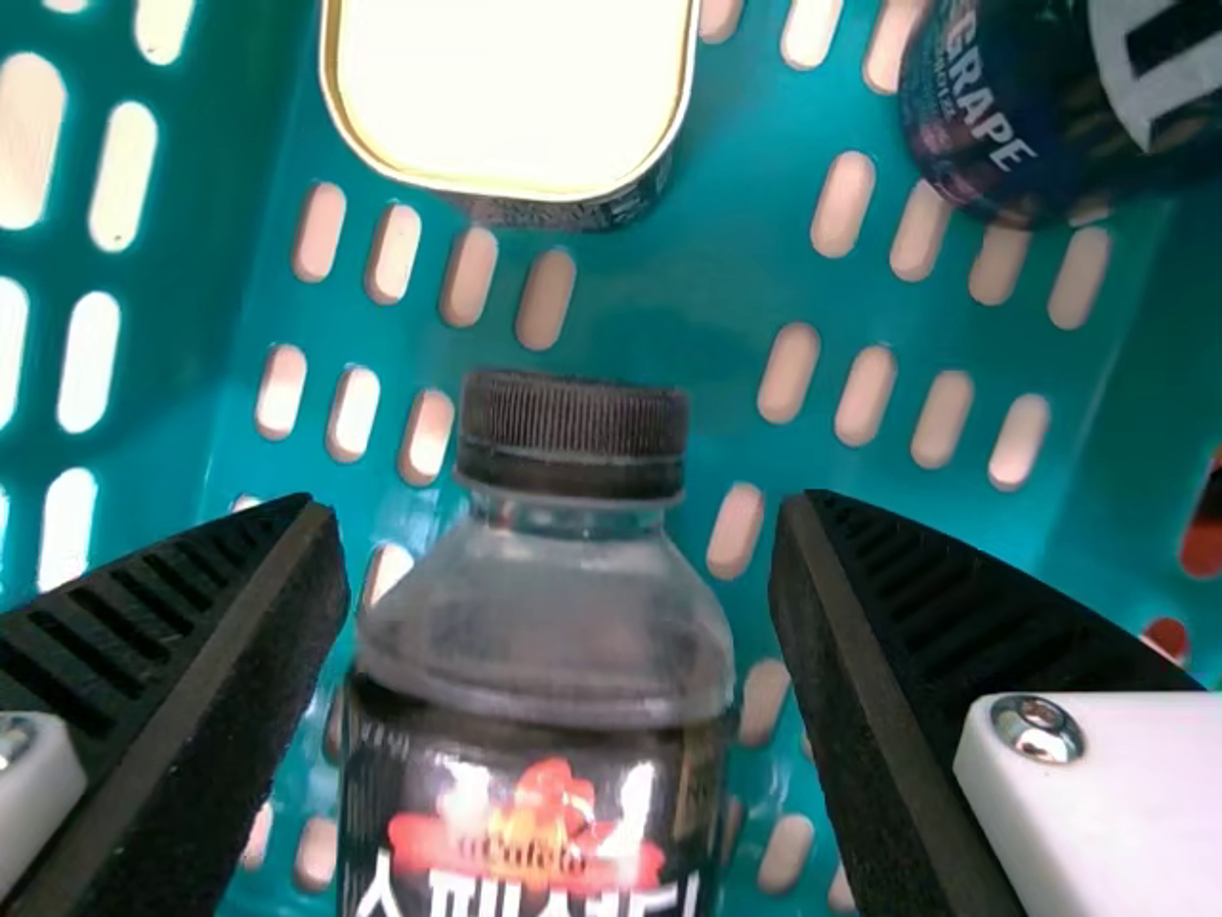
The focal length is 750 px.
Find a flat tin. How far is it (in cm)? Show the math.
Location: (506, 86)
Edges: (331, 115), (682, 115)
Apparent size = 682 − 331 = 351 px
True size ≈ 5.3 cm
Distance = focal length × true size / apparent size = 750 × 5.3 / 351 = 11.3 cm
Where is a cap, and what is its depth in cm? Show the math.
Location: (573, 436)
Edges: (458, 425), (684, 450)
Apparent size = √((684 − 458)² + (450 − 425)²) = 227 px
True size ≈ 3.7 cm
Distance = focal length × true size / apparent size = 750 × 3.7 / 227 = 12.2 cm
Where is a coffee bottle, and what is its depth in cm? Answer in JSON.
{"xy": [545, 650], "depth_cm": 10.9}
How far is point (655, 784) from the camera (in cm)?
10.6
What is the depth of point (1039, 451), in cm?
16.5
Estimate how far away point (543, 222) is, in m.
0.149
